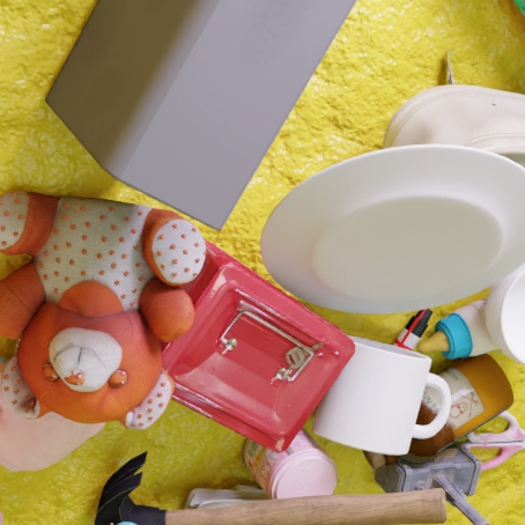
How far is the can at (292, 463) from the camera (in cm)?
98.7
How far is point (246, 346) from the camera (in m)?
0.856
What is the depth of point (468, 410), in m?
1.020
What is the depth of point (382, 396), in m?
0.932
